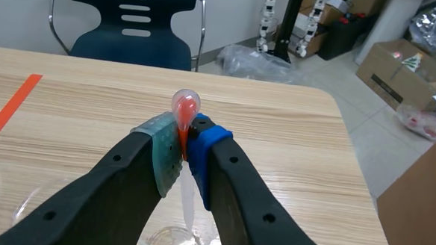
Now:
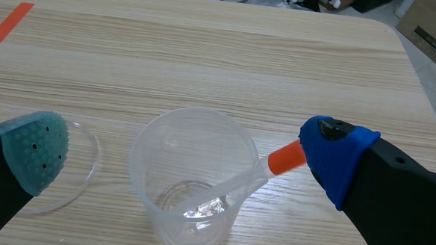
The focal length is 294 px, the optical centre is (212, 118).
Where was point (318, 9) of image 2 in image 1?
[287, 57]
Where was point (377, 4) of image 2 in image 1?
[339, 52]
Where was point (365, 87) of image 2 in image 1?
[308, 147]
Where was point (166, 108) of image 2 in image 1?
hidden
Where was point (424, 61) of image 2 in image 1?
[381, 104]
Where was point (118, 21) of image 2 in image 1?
[113, 91]
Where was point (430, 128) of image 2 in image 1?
[355, 180]
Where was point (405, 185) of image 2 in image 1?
on the gripper
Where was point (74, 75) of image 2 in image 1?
[78, 139]
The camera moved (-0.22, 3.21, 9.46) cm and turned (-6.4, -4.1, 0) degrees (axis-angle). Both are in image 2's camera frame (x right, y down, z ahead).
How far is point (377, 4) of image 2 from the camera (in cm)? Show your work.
Same point in image 1: (339, 52)
Lens distortion: small
With the camera's turn undone = (339, 52) rotated by (6.4, 4.1, 0) degrees = (370, 13)
Shift in y = 13 − 4 = 9 px, too small to triangulate
Estimated depth ≈ 178.3 cm
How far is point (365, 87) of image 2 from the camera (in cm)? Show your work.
Same point in image 1: (308, 147)
Lens distortion: small
With the camera's turn undone = (308, 147) rotated by (6.4, 4.1, 0) degrees = (331, 114)
Shift in x = 331 − 365 = -34 px
Pixels from centre = 331 − 212 = 119 px
Depth = (focal length × move right − pixels from centre × move ahead) ÷ shift = (294 × (-0.22) − 119 × 9.46) ÷ (-34) = (-64.68 − 1125.74) ÷ (-34) = -1190.42 ÷ (-34) = 35.0 cm
